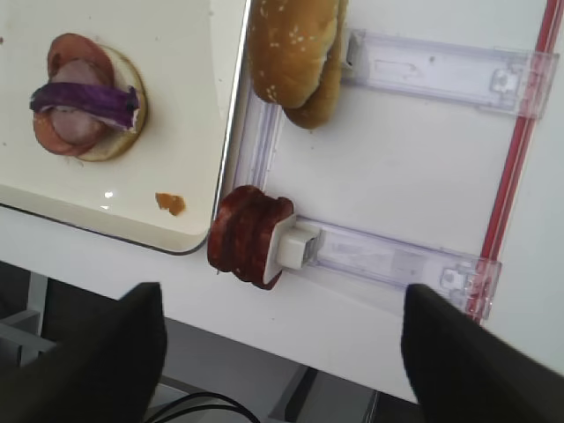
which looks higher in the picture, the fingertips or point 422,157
point 422,157

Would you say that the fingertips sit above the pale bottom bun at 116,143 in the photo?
no

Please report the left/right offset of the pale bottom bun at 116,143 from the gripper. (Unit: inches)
left: 5.0

